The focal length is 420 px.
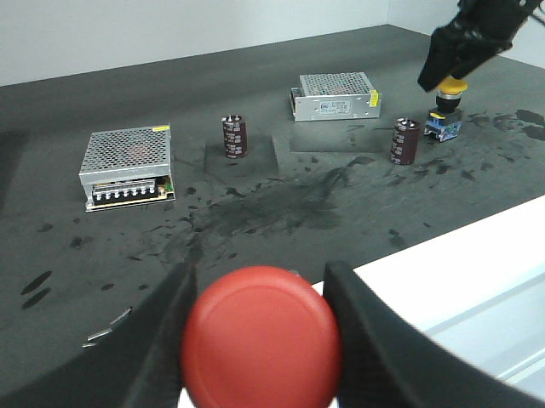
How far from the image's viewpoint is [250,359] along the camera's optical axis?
0.299ft

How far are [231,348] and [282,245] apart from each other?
0.321 meters

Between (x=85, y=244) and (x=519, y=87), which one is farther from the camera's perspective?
(x=519, y=87)

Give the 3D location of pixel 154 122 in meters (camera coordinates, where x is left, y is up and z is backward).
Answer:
(0.170, 0.099, -0.661)

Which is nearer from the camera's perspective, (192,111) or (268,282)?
(268,282)

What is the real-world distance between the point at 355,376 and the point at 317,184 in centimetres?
41.3

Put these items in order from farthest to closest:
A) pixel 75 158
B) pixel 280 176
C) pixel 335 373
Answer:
pixel 75 158 → pixel 280 176 → pixel 335 373

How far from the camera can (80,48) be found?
857mm

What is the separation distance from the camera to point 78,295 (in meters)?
0.365

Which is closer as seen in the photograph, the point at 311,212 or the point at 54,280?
the point at 54,280

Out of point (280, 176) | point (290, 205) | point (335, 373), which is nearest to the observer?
point (335, 373)

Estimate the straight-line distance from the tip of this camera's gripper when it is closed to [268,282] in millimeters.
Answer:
23

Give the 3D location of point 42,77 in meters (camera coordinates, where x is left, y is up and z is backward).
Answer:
(0.445, 0.218, -0.855)

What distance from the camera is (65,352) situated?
31.9 cm

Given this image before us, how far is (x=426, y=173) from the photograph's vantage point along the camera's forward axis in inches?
20.00

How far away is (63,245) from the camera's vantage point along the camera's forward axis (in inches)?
16.61

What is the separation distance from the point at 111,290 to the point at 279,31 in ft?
2.716

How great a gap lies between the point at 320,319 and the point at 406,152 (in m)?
0.457

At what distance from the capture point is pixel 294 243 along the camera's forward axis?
0.411 m

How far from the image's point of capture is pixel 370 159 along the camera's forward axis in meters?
0.543

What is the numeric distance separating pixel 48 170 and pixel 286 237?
33.6cm

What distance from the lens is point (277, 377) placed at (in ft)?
0.294

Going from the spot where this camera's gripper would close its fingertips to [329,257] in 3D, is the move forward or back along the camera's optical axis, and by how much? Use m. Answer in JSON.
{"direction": "forward", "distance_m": 0.273}

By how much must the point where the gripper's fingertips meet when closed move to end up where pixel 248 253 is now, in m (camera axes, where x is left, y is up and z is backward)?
(0.015, -0.035, -0.281)

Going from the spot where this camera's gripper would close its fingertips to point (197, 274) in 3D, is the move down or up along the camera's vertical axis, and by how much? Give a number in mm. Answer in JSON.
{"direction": "down", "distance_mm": 50}

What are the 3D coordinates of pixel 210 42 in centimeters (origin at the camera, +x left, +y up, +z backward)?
(12.0, 33.0, -96.7)

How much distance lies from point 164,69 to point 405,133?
1.861 ft
